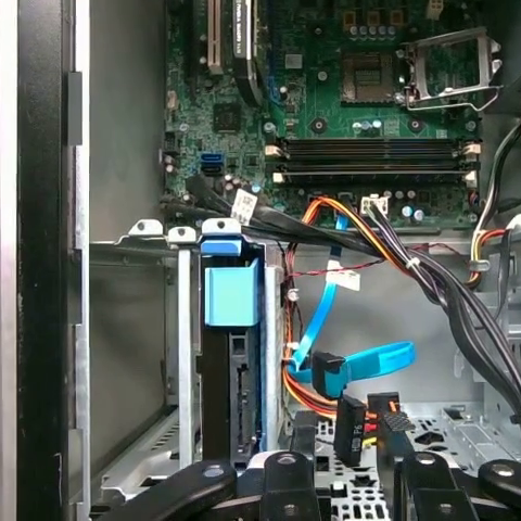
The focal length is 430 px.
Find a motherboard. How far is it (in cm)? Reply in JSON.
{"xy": [291, 111], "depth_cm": 33.2}
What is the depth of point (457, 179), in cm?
32.1
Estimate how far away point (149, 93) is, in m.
0.30
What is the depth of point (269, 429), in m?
0.20
